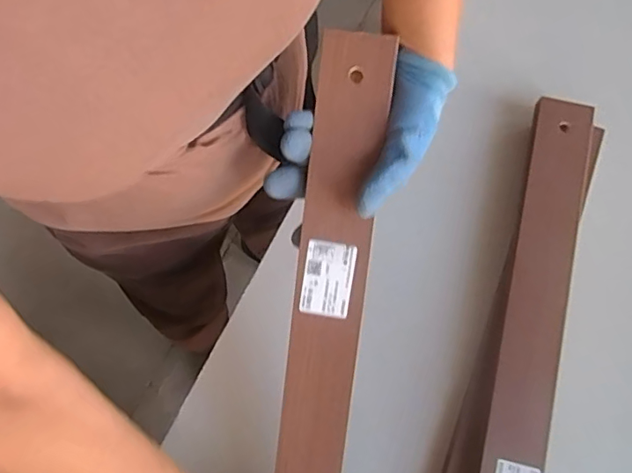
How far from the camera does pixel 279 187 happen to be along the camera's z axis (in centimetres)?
42.0

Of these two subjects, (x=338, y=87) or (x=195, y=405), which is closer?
(x=338, y=87)

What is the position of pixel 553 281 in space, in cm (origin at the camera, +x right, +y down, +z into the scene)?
(24.2, 4.8, 51.8)

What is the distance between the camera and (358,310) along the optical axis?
42.2cm

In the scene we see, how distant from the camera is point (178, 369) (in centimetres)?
125.5

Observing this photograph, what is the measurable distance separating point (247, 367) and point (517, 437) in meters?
0.28

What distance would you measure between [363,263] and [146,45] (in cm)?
24.1

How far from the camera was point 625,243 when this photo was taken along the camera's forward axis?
1334 mm

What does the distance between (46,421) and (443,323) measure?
400mm

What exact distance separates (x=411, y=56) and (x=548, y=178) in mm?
224

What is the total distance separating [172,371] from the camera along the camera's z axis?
1.25m

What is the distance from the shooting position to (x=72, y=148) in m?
0.23

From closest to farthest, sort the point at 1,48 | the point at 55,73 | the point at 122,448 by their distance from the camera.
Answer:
the point at 1,48 → the point at 55,73 → the point at 122,448

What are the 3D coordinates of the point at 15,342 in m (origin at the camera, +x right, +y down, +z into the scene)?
(-0.189, 0.067, 0.316)

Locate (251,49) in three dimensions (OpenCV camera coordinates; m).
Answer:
(-0.035, -0.100, 0.285)

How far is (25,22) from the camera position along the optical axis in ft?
0.63

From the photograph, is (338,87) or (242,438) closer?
(338,87)

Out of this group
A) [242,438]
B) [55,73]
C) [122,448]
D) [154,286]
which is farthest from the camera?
[154,286]

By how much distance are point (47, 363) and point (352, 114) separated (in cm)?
29.0

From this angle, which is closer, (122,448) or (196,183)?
(122,448)

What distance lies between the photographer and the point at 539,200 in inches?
21.07

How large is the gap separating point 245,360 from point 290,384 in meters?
0.12

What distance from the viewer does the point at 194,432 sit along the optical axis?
0.51 m
